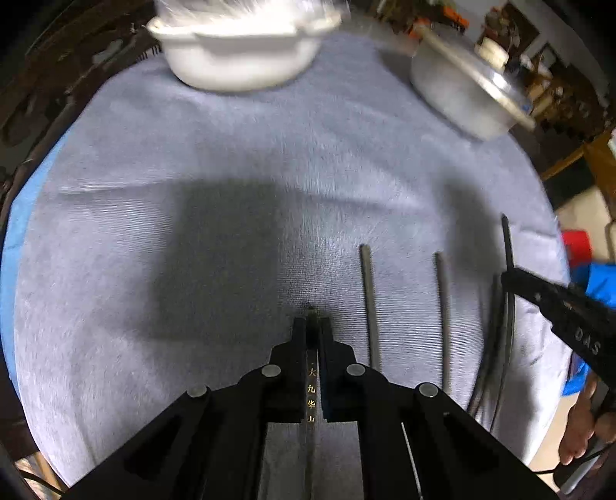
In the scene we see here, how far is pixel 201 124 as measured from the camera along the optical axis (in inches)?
5.85

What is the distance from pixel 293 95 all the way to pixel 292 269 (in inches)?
6.38

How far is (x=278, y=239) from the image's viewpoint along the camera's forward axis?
0.454ft

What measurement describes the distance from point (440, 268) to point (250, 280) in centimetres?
13.6

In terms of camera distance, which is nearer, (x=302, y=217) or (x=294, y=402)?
(x=294, y=402)

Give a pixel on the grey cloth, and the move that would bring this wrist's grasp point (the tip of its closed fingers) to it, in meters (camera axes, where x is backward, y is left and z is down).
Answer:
[230,153], offset (-0.016, 0.053, -0.112)

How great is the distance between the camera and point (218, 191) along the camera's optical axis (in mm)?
138

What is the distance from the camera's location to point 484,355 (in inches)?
5.92

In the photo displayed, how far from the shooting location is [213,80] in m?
0.144

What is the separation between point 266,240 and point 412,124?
20.2 cm

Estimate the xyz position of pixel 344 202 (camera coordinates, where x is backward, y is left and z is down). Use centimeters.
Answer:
(-15.5, -2.5, -4.1)

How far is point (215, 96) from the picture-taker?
15.9cm

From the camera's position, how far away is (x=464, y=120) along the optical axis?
0.684 feet

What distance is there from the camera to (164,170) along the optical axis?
0.133 metres

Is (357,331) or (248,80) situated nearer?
(357,331)

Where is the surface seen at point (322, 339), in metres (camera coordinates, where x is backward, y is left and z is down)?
(-0.100, -0.007, 0.033)

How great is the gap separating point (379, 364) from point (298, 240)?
0.091m

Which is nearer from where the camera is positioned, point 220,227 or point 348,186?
point 220,227
